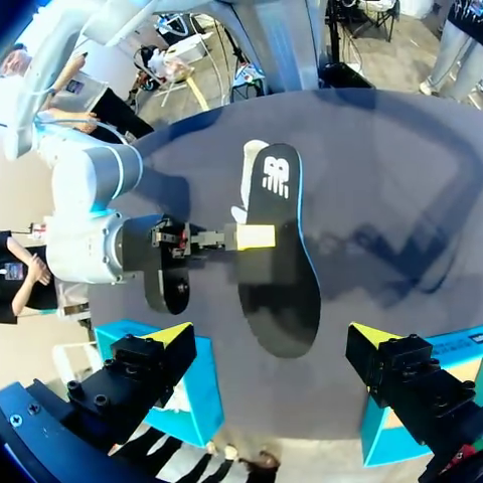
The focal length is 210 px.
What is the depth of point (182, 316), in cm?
51.7
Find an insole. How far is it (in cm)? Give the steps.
Position in the image: (279, 253)
Edge pixels: (236, 257), (304, 247)
Span in the image = √((304 − 236)² + (257 − 247)²) = 69 px
True span ≈ 7.3 cm
Depth = focal length × true span ÷ span in the image = 210 × 7.3 ÷ 69 = 22.2 cm
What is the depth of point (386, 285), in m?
0.400
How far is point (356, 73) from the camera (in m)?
0.790
